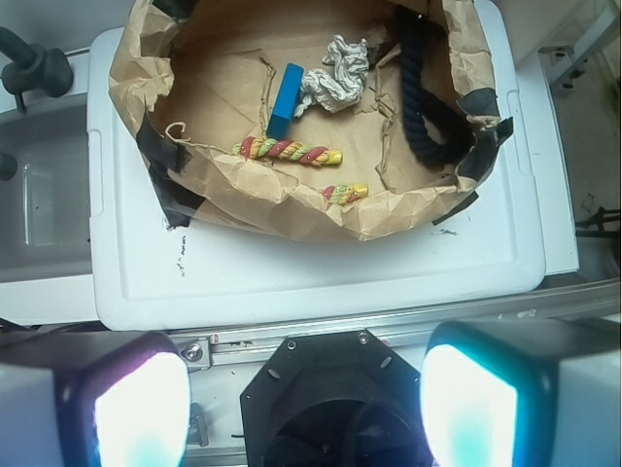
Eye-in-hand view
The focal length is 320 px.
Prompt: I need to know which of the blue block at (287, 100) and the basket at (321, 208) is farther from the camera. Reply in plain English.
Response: The more distant is the blue block.

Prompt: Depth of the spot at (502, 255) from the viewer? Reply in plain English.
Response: I'd estimate 0.283 m.

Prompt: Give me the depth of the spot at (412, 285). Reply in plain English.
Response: I'd estimate 0.281 m.

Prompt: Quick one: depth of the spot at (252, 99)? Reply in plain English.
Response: Around 0.282 m.

